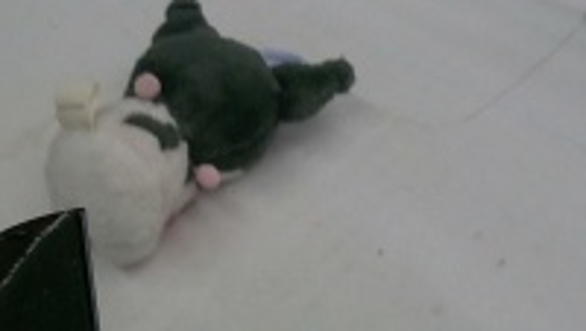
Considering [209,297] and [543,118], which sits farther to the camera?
[543,118]

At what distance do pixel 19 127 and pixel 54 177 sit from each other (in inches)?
4.10

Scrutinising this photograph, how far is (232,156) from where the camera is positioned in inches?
9.96

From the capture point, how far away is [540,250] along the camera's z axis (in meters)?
0.235

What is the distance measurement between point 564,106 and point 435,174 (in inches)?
2.99

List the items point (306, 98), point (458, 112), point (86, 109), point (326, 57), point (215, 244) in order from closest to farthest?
point (86, 109)
point (215, 244)
point (306, 98)
point (458, 112)
point (326, 57)

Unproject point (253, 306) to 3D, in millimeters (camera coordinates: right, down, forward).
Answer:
(-14, 50, 223)

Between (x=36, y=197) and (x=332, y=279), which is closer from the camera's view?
(x=332, y=279)

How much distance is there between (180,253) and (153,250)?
0.034 feet

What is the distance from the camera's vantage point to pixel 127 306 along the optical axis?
227 millimetres

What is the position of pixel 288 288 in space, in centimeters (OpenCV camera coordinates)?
(-0.2, 4.5, 22.7)

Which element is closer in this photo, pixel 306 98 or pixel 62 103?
pixel 62 103

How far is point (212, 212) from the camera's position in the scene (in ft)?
0.848

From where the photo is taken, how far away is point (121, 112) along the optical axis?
0.226 meters

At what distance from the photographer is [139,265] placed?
241 millimetres

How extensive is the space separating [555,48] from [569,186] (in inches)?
3.85

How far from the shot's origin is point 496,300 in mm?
220

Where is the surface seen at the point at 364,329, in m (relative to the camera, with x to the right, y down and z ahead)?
(0.024, 0.056, 0.213)

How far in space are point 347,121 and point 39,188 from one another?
0.460 ft

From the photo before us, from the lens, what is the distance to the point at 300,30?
13.89 inches

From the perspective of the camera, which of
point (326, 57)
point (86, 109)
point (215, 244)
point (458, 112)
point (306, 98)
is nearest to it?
point (86, 109)

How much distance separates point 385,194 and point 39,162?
0.156 meters

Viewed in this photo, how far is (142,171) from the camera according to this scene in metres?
0.217
